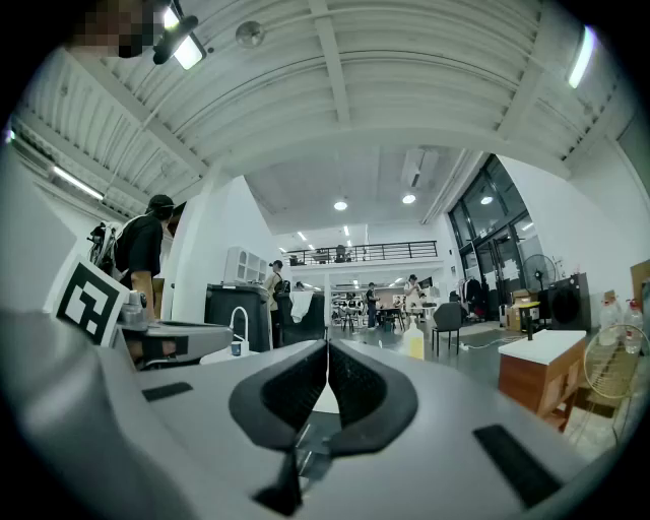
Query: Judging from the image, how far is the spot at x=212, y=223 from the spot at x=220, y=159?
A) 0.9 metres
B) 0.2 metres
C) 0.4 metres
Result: A
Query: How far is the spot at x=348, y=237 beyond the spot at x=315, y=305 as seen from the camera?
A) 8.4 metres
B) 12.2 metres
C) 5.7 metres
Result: C
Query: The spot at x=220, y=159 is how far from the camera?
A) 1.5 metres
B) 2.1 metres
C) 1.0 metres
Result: A
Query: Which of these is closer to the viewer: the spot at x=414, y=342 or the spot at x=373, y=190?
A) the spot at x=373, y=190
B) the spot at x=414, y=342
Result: B
